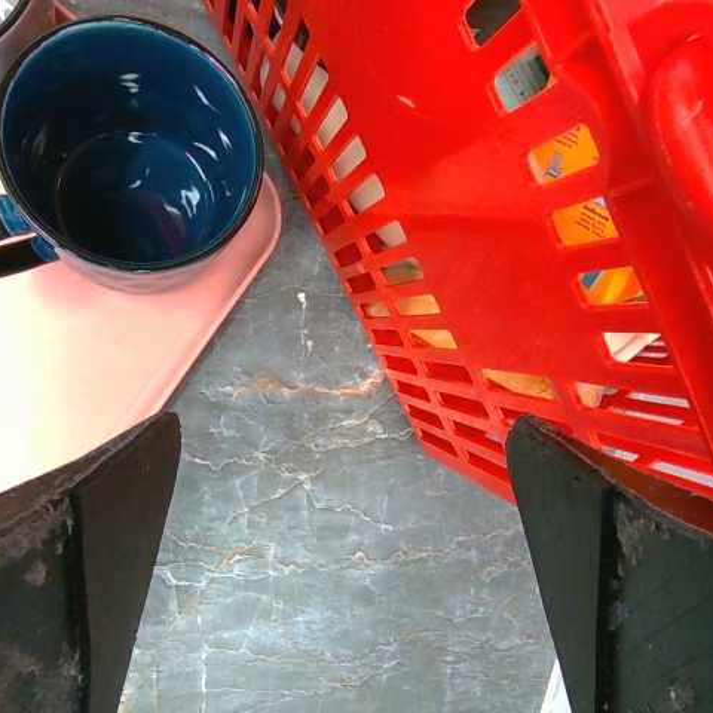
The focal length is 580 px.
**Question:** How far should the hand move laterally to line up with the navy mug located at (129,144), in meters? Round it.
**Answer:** 0.10 meters to the left.

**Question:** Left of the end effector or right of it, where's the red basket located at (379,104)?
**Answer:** Right.

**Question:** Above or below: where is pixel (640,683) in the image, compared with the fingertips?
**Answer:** Below.

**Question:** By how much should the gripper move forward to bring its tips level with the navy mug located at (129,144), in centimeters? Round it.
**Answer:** Approximately 17 centimeters.

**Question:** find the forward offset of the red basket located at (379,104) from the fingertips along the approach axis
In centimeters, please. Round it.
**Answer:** Approximately 9 centimeters.

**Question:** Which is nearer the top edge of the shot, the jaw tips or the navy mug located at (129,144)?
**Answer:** The navy mug located at (129,144).

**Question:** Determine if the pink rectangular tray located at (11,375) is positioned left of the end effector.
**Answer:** Yes.

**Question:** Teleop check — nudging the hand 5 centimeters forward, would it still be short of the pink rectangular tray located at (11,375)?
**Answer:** Yes.

